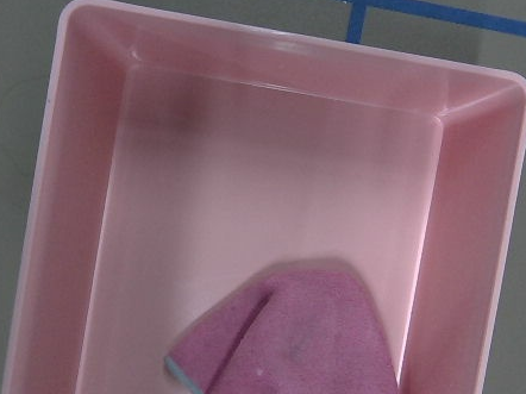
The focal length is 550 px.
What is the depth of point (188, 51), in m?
0.327
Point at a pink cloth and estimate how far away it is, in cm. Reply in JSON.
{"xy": [292, 376], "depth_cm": 35.7}
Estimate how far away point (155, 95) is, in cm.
37.2
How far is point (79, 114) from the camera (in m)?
0.307
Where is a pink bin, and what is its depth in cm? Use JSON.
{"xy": [92, 217], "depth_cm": 35.4}
